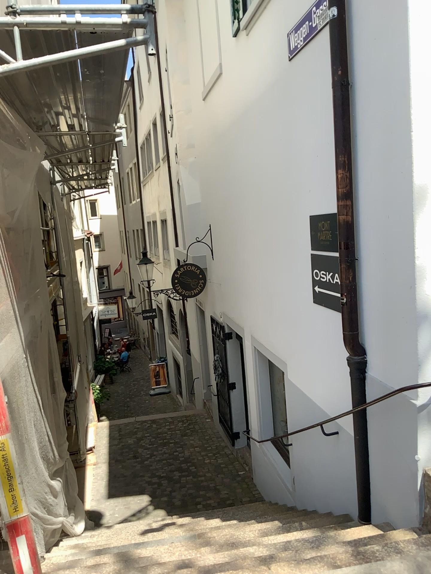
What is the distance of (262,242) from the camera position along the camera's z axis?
493 cm

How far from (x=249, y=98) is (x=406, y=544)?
410 centimetres

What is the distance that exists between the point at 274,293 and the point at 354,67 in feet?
7.75

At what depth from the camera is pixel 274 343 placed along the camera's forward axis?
193 inches

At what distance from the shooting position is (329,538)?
8.88ft

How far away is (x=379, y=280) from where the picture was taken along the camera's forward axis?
9.23 ft

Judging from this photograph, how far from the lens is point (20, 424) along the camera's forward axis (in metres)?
2.77

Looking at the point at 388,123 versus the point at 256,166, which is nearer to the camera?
the point at 388,123

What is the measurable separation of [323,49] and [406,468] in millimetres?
2799

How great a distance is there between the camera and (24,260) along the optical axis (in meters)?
3.89

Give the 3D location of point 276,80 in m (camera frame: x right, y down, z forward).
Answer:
(0.52, -1.77, 4.14)

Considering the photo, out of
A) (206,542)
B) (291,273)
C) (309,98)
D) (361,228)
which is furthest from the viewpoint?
(291,273)

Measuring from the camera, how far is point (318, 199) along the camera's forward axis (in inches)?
139

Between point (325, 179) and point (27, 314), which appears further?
point (27, 314)

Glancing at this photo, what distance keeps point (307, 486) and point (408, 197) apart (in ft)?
10.1

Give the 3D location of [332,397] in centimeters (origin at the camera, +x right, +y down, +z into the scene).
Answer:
(90, 87, 372)

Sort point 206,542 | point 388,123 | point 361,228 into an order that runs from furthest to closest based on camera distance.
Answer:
1. point 206,542
2. point 361,228
3. point 388,123

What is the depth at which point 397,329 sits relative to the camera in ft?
8.77

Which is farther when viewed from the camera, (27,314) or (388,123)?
(27,314)

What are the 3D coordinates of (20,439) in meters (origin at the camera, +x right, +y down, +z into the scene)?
(-1.13, 0.89, 2.75)

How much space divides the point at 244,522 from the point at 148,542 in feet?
2.66

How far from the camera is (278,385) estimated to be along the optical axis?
4941 millimetres

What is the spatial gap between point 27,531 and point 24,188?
252 centimetres
